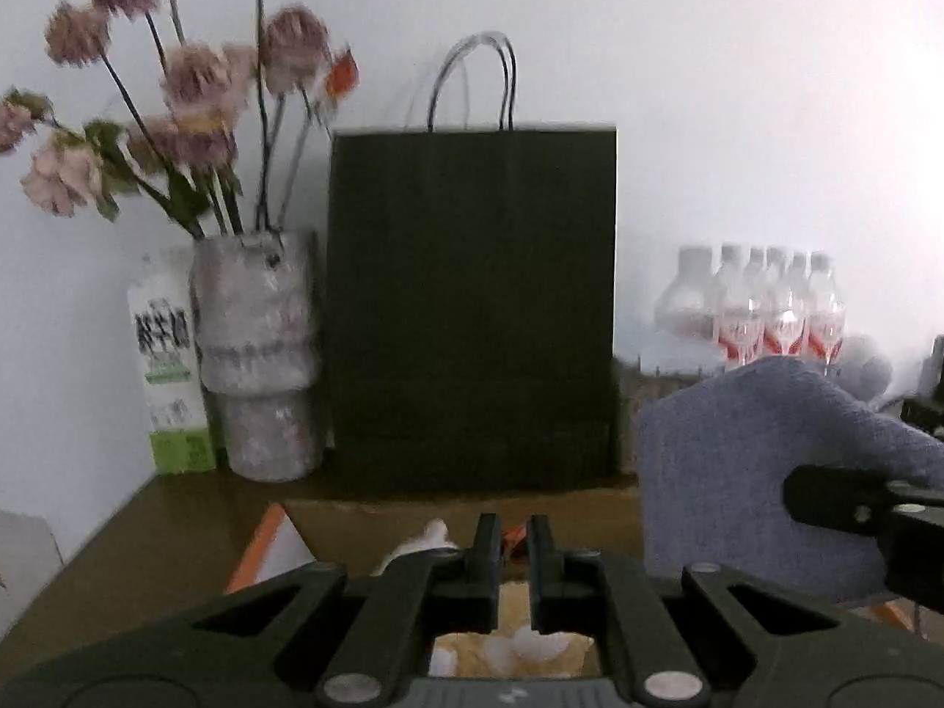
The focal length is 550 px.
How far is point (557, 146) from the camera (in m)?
0.434
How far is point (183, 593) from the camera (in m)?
0.332
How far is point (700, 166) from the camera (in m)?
0.553
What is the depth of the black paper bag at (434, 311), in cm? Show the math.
Real size ≈ 25.9 cm
Endpoints: (319, 311), (612, 311)
Apparent size = 612 − 319 = 293 px
Distance from the camera = focal length × real size / apparent size = 550 × 25.9 / 293 = 48.6 cm
